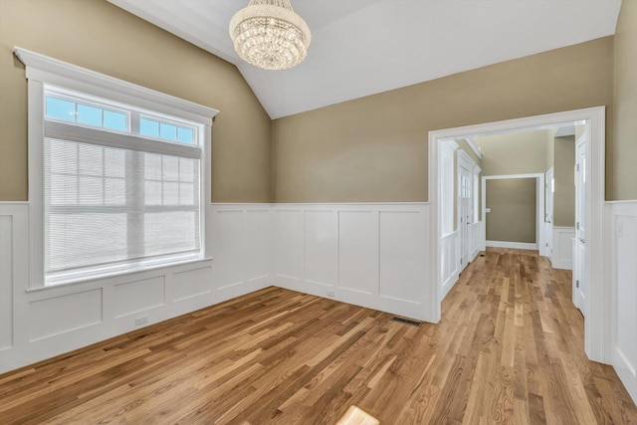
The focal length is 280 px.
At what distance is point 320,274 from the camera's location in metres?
4.22

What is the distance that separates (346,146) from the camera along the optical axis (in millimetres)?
3953

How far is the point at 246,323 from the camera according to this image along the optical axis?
3244 millimetres

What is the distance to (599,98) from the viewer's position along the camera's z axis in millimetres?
2430

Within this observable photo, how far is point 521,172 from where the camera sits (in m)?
7.83

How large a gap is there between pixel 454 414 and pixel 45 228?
3.60 metres

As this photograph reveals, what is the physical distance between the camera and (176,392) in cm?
206

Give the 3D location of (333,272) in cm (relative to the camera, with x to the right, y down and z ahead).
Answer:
(23, 87, 409)

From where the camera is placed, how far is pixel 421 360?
2.48 meters

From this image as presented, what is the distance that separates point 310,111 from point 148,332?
3.55m

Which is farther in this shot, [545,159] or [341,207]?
[545,159]

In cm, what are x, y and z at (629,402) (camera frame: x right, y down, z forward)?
(214, 131, 193)

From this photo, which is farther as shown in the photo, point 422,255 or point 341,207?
point 341,207

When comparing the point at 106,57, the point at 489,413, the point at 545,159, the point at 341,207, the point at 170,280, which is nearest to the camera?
the point at 489,413

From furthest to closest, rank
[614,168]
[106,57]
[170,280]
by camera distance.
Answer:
1. [170,280]
2. [106,57]
3. [614,168]

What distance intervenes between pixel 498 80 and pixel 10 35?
4.41 meters

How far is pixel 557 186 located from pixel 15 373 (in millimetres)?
8903

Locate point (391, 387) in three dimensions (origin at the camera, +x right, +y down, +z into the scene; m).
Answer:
(0.55, 1.32, 2.12)

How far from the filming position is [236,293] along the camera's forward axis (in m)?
4.15

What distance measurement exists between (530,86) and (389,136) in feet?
4.78

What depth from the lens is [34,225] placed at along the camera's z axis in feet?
7.92

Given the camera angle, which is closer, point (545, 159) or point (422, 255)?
point (422, 255)

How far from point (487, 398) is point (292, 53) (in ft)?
9.61
